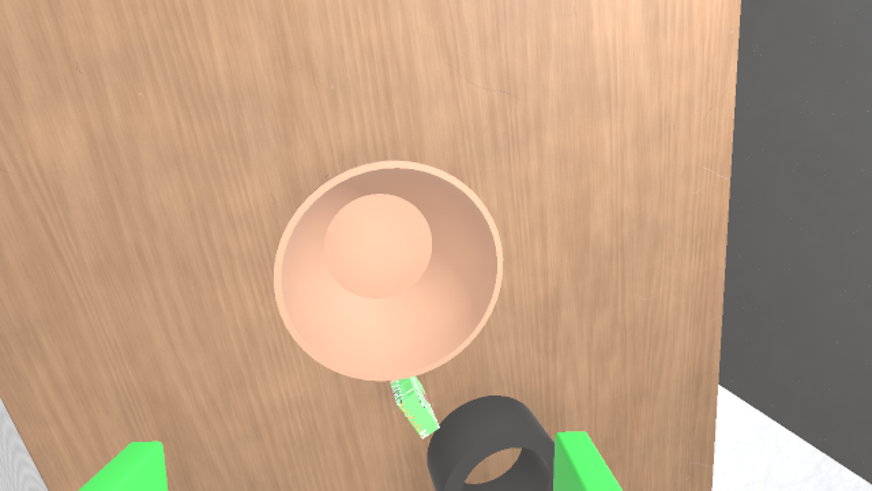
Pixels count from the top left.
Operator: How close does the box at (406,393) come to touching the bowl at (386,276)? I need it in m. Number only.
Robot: 0.023
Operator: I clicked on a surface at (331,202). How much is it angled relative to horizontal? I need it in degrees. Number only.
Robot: 61
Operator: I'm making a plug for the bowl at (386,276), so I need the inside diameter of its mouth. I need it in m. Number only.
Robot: 0.127
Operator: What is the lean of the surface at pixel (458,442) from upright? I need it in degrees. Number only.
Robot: 0
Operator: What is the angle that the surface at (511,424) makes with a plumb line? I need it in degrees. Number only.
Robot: 1
